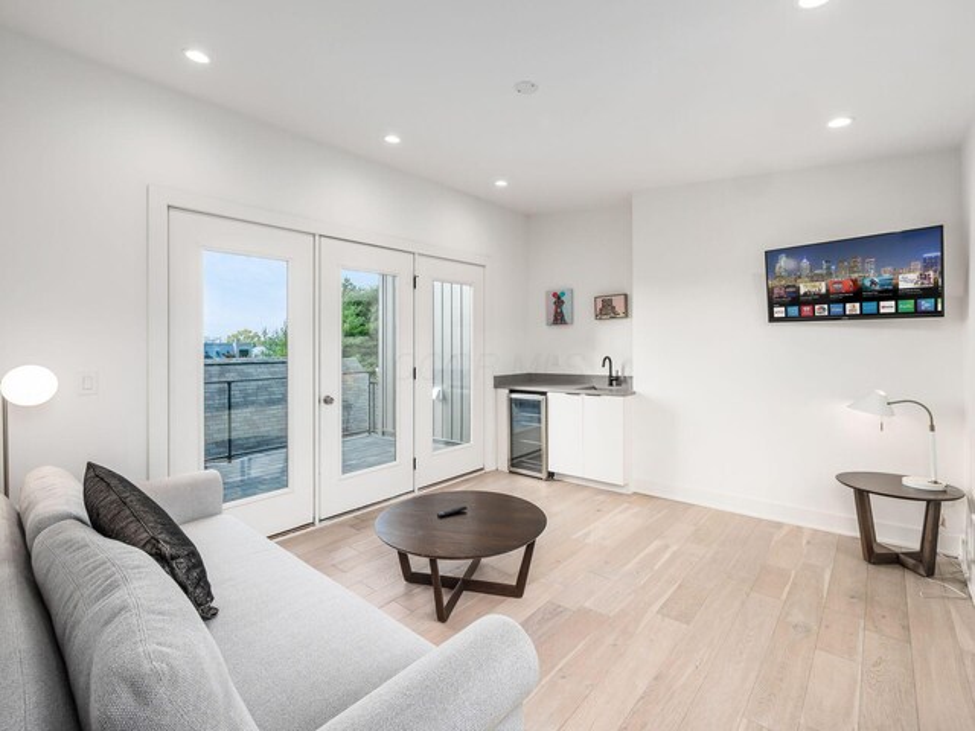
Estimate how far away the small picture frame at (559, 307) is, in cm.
508.6
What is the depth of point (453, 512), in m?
2.63
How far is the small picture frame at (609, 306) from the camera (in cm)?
475.8
